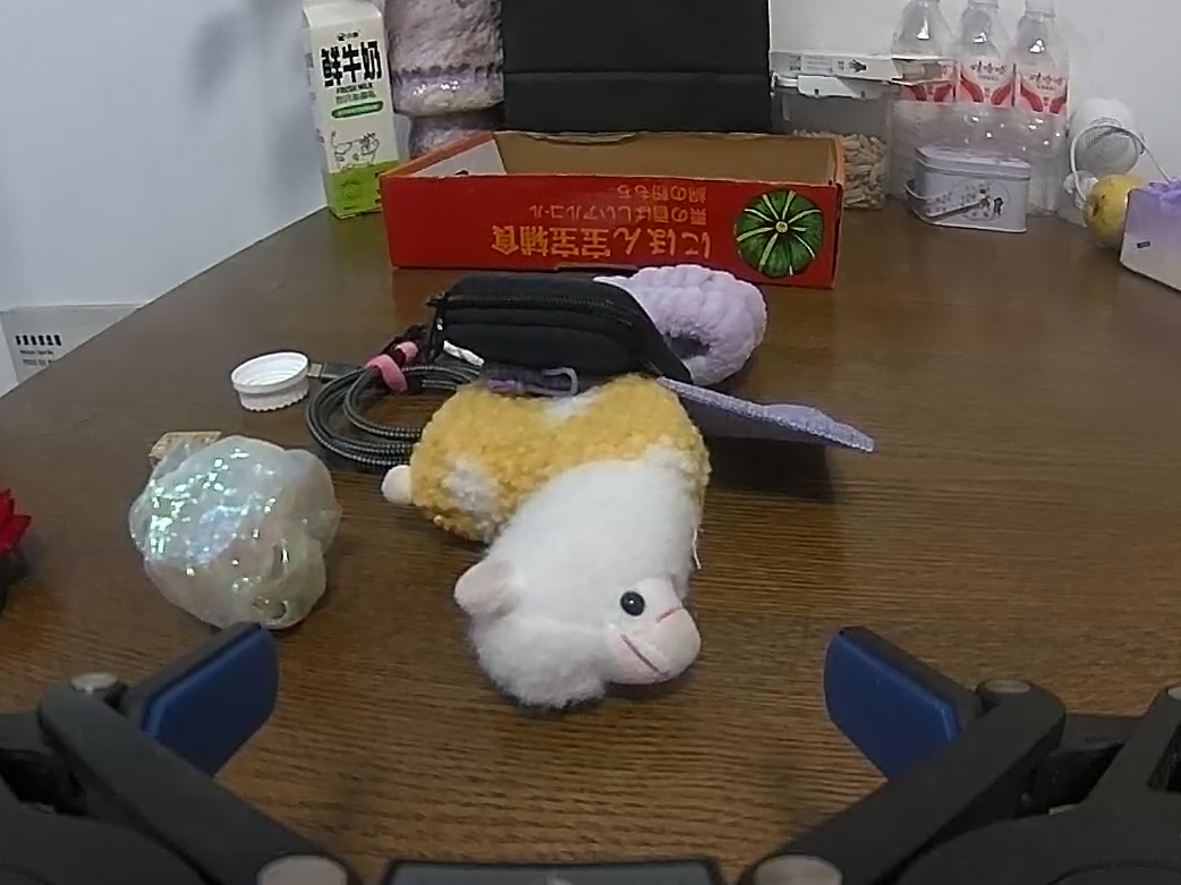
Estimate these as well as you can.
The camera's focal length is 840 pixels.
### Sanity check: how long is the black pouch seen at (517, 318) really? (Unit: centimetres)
7.5

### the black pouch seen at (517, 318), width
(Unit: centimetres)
3.0

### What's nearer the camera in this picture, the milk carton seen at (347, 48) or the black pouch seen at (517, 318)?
black pouch

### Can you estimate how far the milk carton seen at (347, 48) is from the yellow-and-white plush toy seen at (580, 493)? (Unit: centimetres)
65.5

